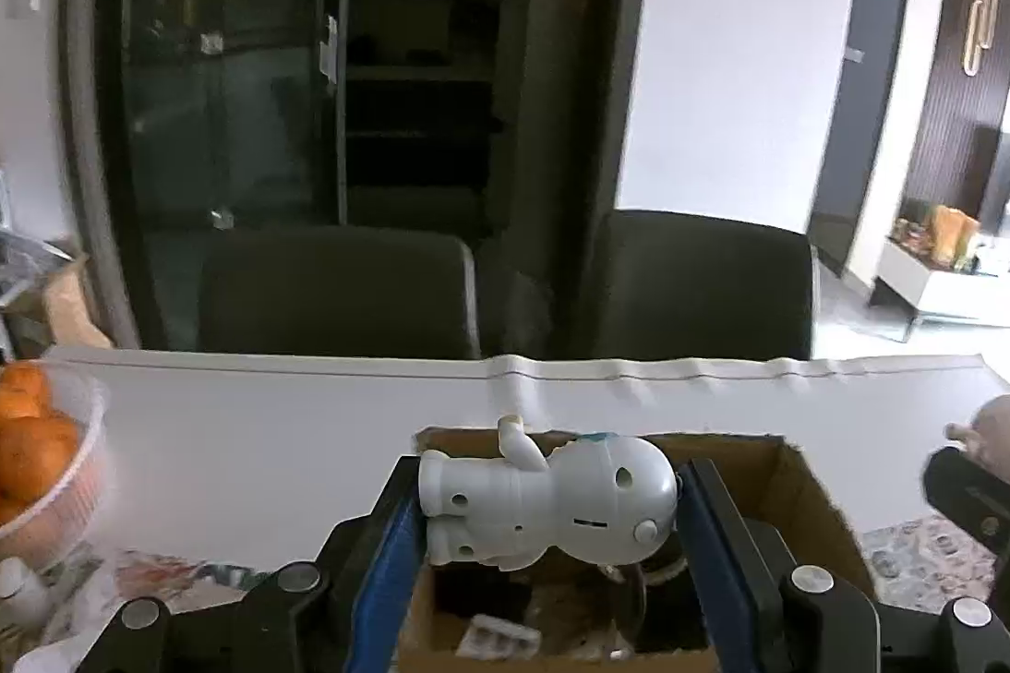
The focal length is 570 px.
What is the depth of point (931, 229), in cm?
230.6
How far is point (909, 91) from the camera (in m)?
2.243
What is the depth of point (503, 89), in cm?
148.2
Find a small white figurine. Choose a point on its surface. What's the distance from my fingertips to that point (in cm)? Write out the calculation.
Where the fingertips would meet: at (553, 475), depth ≈ 13.1 cm
Small white figurine: at (604, 498), depth ≈ 9.6 cm
Forward = object depth - fingertip depth = 9.6 - 13.1 = -3.5 cm
Right of the fingertips ≈ 0.9 cm
Down from the fingertips ≈ -0.5 cm
Total distance = sqrt(forward^2 + right^2 + down^2) = sqrt((-3.5)^2 + 0.9^2 + (-0.5)^2) = 3.6 cm
